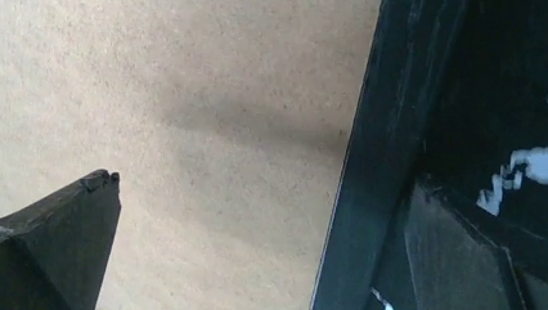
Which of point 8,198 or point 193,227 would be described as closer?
point 193,227

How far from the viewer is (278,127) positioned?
16.1 centimetres

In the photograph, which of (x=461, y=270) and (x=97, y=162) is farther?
(x=97, y=162)

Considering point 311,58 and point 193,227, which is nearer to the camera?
point 311,58

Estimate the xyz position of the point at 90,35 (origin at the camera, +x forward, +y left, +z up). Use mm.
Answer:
(174, 58, 38)

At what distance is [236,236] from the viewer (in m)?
0.202

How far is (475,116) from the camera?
130 millimetres

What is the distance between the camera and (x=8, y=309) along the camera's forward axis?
9.1 cm

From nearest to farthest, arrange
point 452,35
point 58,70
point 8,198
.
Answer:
point 452,35 → point 58,70 → point 8,198

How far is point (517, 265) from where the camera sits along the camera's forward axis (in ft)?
0.270

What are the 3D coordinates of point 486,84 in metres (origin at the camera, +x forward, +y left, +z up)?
(0.124, -0.048, 0.016)

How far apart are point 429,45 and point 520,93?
2.3 cm

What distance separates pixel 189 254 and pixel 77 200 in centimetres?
10.8

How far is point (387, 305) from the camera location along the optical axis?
188mm

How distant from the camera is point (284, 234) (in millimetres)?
189

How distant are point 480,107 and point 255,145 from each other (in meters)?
0.068

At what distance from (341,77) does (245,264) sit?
97 mm

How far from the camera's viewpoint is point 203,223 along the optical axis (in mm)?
207

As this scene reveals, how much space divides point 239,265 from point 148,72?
0.083 meters

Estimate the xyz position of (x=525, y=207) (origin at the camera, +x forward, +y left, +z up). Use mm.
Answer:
(139, -63, -13)

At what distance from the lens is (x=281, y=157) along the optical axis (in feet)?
0.551

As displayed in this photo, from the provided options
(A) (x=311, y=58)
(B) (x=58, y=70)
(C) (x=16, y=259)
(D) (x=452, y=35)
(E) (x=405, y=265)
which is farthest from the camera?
(B) (x=58, y=70)
